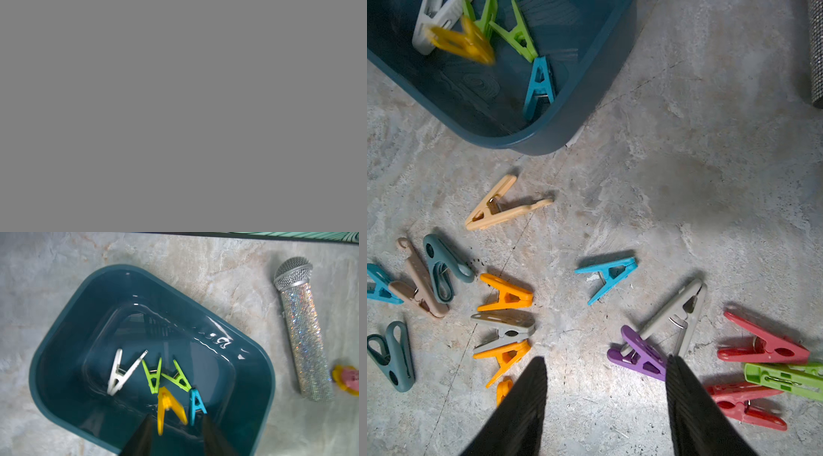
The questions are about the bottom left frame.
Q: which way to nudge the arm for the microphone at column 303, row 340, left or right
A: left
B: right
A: B: right
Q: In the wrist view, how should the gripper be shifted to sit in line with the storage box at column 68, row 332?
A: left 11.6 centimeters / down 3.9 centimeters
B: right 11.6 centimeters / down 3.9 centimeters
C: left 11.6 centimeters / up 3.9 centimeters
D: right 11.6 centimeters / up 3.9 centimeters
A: C: left 11.6 centimeters / up 3.9 centimeters
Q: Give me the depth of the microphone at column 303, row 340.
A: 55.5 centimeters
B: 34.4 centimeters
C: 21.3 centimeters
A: C: 21.3 centimeters
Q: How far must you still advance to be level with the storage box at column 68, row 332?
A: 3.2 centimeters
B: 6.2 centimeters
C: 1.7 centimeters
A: B: 6.2 centimeters
